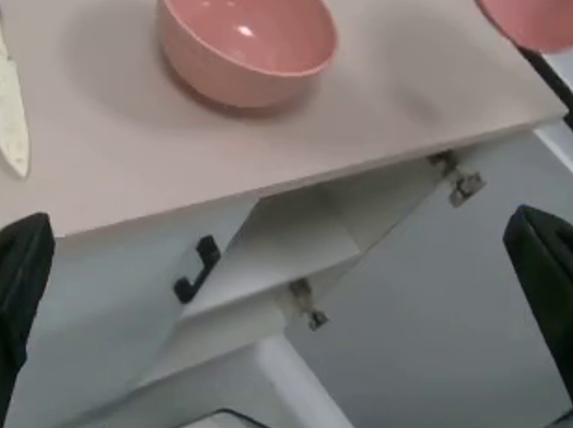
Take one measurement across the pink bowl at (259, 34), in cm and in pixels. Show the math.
Actual span ≈ 14.3 cm
Edges: (157, 7), (333, 54)
Apparent span = √((333 − 157)² + (54 − 7)²) = 182 px
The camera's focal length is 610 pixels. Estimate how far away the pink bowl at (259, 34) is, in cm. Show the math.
Depth = focal length × actual span ÷ apparent span = 610 × 14.3 ÷ 182 = 47.9 cm
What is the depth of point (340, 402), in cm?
117.1
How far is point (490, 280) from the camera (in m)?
0.827
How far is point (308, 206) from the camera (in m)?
0.980
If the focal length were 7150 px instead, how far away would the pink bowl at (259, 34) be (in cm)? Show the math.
Depth = focal length × actual span ÷ apparent span = 7150 × 14.3 ÷ 182 = 561.8 cm
